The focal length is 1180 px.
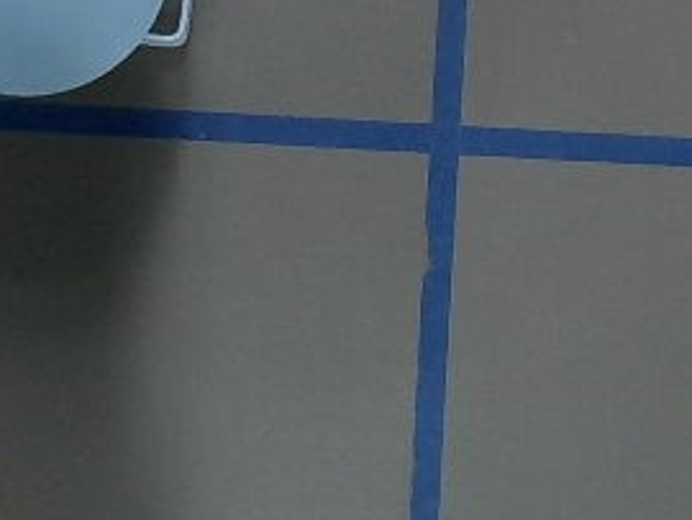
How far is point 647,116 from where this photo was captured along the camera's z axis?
15.81 inches

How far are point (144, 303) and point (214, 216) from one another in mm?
37

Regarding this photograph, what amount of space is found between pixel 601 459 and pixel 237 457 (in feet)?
0.400

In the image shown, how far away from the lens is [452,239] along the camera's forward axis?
40.0 cm

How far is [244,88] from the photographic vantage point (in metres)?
0.394

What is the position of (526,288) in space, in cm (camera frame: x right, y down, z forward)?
(6.1, 0.9, 40.2)

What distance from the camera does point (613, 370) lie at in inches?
15.92

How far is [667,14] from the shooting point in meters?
0.400

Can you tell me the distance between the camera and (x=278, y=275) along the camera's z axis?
39.7 centimetres

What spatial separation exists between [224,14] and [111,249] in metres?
0.087

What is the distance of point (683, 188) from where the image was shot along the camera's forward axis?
40.3cm

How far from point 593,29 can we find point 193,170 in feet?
0.470

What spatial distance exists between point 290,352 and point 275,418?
0.023 m

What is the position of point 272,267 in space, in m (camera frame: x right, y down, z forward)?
(-0.024, 0.002, 0.397)

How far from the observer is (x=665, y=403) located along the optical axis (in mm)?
406

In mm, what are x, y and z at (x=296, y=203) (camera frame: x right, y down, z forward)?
(-17, -19, 397)

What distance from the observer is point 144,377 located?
396mm

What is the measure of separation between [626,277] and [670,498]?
0.247 feet
